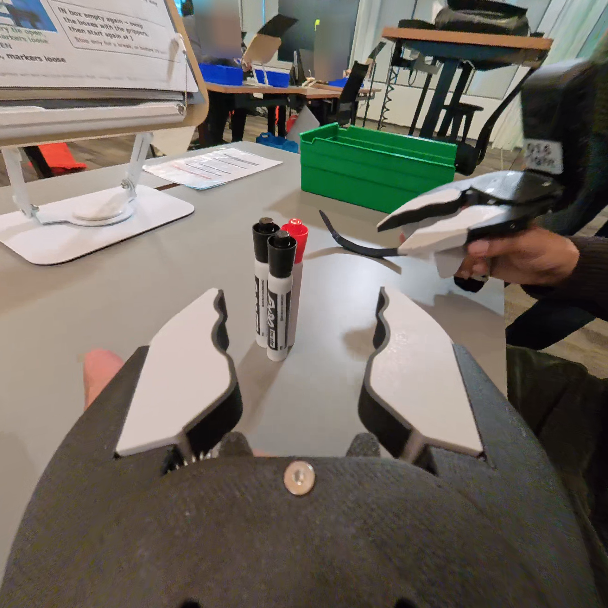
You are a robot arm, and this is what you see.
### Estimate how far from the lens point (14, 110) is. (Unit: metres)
0.209m

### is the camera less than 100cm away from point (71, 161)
no

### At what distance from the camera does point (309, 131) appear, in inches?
19.7in

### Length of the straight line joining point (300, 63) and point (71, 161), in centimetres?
286.1cm

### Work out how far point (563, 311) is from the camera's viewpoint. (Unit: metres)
0.781m

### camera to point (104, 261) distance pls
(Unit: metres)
0.308m

